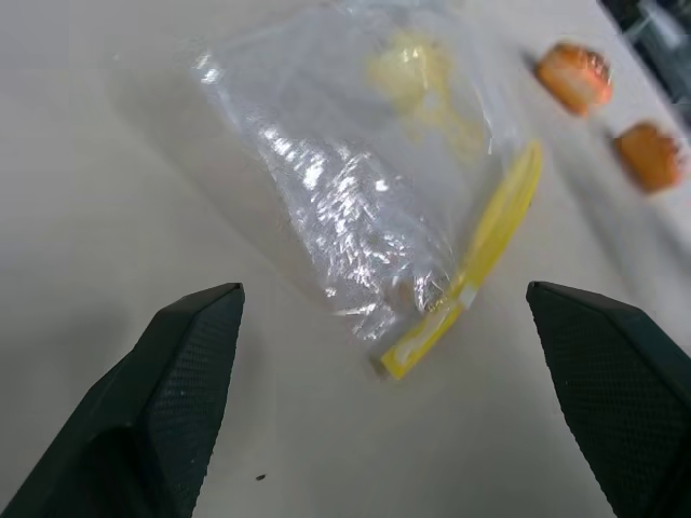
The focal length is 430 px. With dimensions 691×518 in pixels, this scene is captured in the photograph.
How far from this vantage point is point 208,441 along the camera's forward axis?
0.075 m

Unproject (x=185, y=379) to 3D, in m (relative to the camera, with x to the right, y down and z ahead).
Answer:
(-0.025, 0.018, 0.067)

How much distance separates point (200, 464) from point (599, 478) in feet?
0.224

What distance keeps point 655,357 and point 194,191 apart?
0.129 m

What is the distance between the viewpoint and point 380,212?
18.2cm

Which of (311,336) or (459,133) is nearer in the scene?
(311,336)

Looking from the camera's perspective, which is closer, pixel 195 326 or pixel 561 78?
pixel 195 326

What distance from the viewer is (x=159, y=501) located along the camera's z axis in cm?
6.2

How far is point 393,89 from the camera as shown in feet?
0.762

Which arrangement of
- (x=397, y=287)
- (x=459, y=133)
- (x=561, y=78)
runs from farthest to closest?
(x=561, y=78)
(x=459, y=133)
(x=397, y=287)

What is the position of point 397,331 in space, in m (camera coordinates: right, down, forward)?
(0.020, 0.026, 0.165)

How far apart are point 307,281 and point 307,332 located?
0.73 inches

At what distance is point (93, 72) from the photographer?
0.138 meters

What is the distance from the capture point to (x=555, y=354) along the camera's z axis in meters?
0.090

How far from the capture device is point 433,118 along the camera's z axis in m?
0.244

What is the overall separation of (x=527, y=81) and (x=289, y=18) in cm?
25.7

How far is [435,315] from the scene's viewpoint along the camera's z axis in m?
0.177
